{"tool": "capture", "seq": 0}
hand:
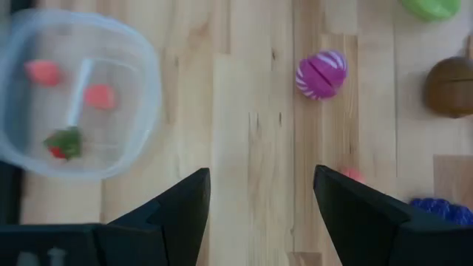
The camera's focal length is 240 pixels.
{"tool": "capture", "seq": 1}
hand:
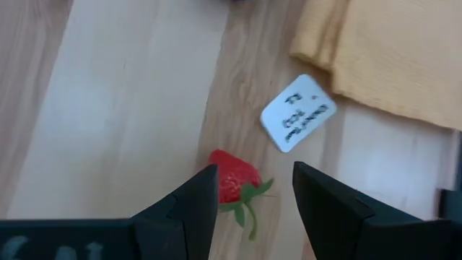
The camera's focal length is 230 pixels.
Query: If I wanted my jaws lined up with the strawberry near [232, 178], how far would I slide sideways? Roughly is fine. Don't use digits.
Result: One centimetre to the left
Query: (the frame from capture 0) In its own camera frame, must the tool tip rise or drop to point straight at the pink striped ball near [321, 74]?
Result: Up
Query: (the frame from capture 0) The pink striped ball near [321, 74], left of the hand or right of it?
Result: Right
